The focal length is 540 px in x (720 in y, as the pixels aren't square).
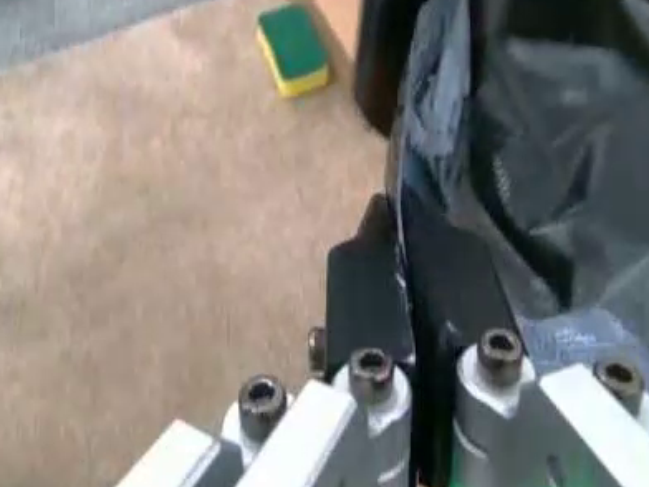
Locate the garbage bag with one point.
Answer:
(562,131)

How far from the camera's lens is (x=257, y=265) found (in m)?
0.592

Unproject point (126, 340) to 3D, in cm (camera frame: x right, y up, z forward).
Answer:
(-19.8, -7.2, 54.6)

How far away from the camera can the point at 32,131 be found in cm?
67.1

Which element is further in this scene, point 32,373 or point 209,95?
point 209,95

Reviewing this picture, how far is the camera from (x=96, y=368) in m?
0.532

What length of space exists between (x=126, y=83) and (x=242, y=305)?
11.99 inches

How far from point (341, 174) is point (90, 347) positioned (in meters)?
0.313

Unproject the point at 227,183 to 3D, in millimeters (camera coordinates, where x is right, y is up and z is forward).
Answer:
(-115, 55, 641)

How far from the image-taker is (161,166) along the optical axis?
64.9 centimetres

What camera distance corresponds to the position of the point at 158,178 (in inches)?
25.20

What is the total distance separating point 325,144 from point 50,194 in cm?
32.7

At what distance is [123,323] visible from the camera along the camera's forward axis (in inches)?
21.80

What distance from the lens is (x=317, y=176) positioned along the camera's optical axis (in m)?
0.653

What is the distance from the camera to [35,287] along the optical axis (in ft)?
1.883

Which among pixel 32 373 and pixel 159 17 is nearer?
pixel 32 373

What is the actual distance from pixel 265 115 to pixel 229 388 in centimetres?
28.5
